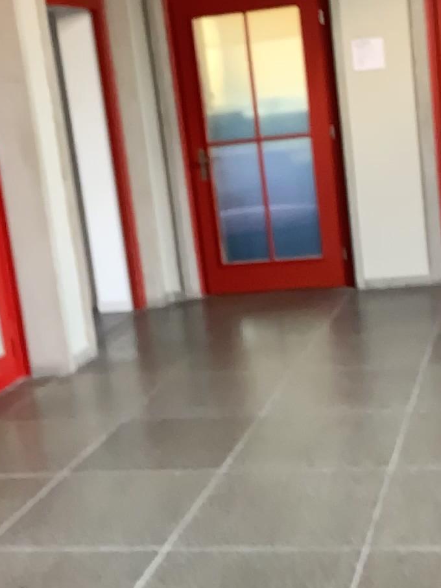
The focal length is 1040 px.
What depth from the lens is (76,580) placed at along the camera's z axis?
343cm

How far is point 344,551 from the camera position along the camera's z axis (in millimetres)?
3370

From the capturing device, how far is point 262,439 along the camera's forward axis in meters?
4.46

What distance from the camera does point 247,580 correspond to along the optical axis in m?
3.27
